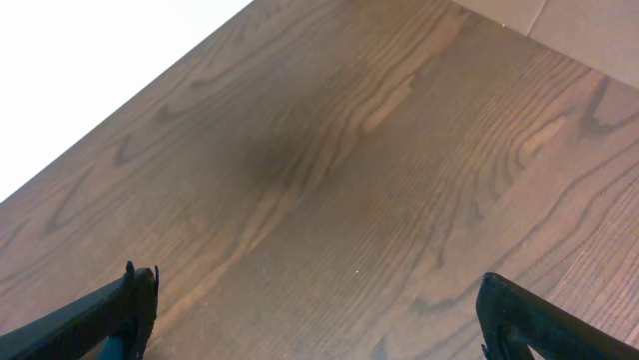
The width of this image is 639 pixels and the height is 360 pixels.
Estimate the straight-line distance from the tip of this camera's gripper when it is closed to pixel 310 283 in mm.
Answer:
305

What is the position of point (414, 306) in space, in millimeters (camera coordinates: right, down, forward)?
(110, 143, 360)

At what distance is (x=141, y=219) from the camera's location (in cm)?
45.4

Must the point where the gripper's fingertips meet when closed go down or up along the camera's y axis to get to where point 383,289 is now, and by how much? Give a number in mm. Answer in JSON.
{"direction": "down", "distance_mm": 92}

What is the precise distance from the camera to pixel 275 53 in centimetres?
53.9

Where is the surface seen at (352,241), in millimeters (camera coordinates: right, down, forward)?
(45, 77, 398)

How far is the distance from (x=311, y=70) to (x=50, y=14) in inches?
13.51

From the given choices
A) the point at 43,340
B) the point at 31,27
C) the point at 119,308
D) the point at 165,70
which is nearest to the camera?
the point at 43,340

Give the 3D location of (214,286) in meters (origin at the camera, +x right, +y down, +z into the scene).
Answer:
(-0.127, 0.134, 0.401)

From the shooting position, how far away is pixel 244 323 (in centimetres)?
37.9

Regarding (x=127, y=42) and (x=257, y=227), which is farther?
(x=127, y=42)

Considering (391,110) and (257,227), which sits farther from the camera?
(391,110)

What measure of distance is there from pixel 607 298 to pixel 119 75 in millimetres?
704

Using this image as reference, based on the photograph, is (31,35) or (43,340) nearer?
(43,340)

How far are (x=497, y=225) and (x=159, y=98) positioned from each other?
1.760 ft

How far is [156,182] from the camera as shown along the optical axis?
1.554 feet

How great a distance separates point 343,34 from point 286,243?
1.156 ft

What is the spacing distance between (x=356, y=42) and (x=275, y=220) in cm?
31.5

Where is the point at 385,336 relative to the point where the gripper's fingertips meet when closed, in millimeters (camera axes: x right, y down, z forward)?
(76, 138, 258)

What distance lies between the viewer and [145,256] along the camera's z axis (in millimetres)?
431

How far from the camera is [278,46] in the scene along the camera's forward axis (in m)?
0.55

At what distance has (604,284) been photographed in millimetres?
342

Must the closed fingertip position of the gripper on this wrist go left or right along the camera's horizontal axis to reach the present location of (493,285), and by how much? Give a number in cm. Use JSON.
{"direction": "right", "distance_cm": 4.9}

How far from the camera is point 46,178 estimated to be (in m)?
0.51

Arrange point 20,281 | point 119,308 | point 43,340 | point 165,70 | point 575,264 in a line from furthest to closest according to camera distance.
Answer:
1. point 165,70
2. point 20,281
3. point 575,264
4. point 119,308
5. point 43,340

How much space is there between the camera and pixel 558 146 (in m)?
0.41

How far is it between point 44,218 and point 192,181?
0.771 ft
